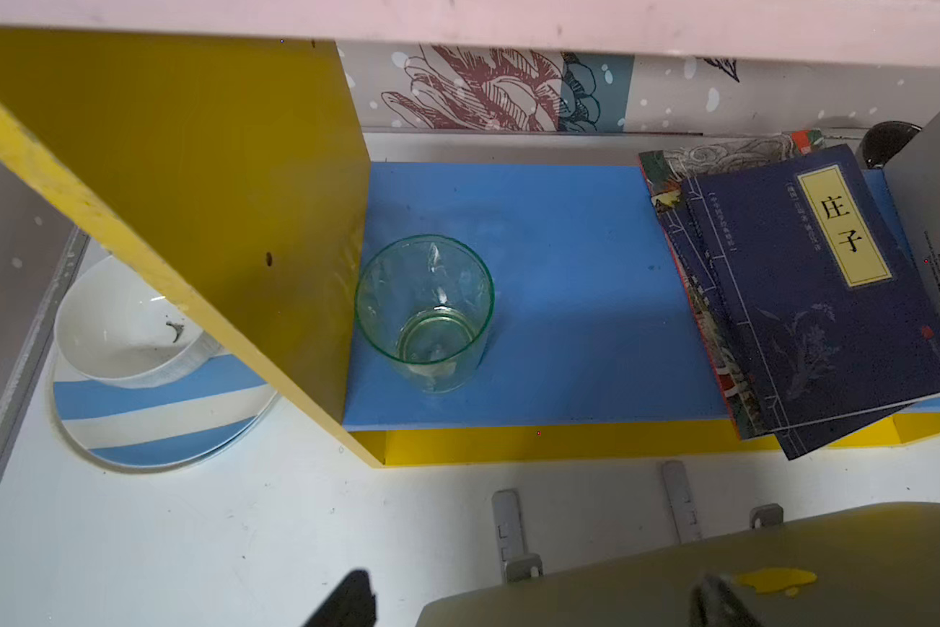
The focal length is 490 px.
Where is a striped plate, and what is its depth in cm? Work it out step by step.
Pixel: (145, 429)
Opposite edges: (55, 409), (263, 412)
Size in pixels = sqrt((263 - 55)^2 + (412 - 409)^2) = 208 px
True size: about 17.0 cm
Distance = focal length * true size / size in pixels = 490 * 17.0 / 208 = 40.0 cm
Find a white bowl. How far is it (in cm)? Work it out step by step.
Pixel: (130, 342)
Opposite edges: (68, 290), (177, 380)
Size in pixels = sqrt((177 - 68)^2 + (380 - 290)^2) = 141 px
True size: about 11.6 cm
Distance = focal length * true size / size in pixels = 490 * 11.6 / 141 = 40.3 cm
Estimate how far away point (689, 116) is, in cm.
65.9
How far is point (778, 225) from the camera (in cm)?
36.0
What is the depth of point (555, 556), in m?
0.418
